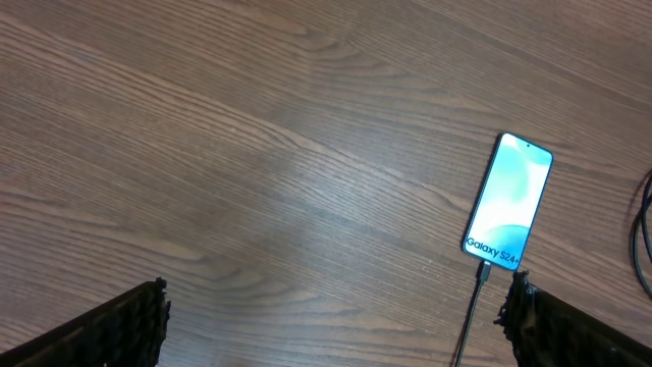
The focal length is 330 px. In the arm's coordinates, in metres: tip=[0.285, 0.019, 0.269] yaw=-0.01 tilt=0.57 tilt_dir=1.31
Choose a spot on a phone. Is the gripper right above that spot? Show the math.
Phone: at (507, 202)
Where the gripper would land: (286, 237)
Gap right in the picture ≈ 0.265 m
Gap up in the picture ≈ 0.043 m
Picture right, in the arm's axes = (cos(yaw), sin(yaw)) = (cos(-0.01), sin(-0.01)) = (1.000, -0.010)
Picture up, in the arm's axes = (-sin(yaw), cos(yaw)) = (0.010, 1.000)
Move = gap right * picture right + gap up * picture up = 0.265 * (1.000, -0.010) + 0.043 * (0.010, 1.000) = (0.265, 0.040) m
Target = tip + move = (0.285, 0.019) + (0.265, 0.040) = (0.550, 0.059) m
Distance to move = sqrt(0.265^2 + 0.040^2) = 0.268 m
Lined up (within 0.02 m)? 0.268 >= 0.02, so no
